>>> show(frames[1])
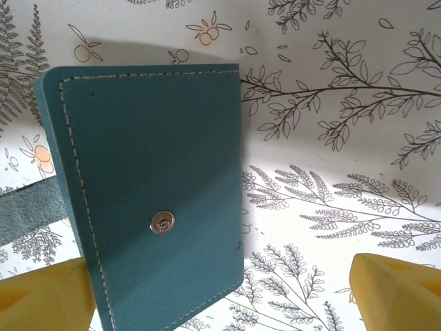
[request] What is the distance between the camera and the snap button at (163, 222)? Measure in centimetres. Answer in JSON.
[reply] {"estimate_cm": 9.7}
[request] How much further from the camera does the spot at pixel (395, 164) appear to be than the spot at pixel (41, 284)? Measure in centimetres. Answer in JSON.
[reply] {"estimate_cm": 4.2}
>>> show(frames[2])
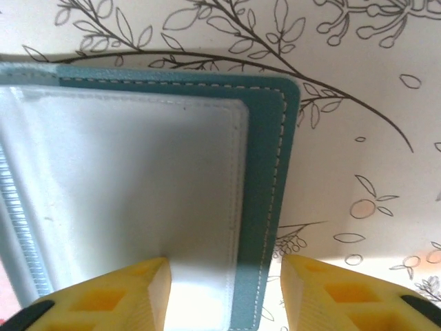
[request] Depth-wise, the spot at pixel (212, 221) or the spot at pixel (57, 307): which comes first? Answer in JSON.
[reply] {"estimate": "spot at pixel (57, 307)"}
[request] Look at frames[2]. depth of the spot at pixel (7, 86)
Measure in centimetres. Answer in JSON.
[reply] {"estimate_cm": 6.8}
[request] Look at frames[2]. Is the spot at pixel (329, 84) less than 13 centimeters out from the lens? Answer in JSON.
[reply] {"estimate": true}
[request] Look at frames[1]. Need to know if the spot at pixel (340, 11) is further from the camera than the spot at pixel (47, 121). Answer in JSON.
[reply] {"estimate": true}
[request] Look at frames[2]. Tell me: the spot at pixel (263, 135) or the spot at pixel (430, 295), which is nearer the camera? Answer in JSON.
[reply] {"estimate": "spot at pixel (263, 135)"}
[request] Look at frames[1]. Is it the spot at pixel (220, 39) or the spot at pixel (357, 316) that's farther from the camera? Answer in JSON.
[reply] {"estimate": "spot at pixel (357, 316)"}
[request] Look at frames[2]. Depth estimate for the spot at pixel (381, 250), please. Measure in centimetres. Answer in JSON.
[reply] {"estimate_cm": 9.8}
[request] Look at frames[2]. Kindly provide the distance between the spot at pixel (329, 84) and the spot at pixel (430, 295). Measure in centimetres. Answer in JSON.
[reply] {"estimate_cm": 10.1}
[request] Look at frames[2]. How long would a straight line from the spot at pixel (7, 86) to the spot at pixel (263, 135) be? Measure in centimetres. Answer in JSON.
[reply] {"estimate_cm": 6.8}
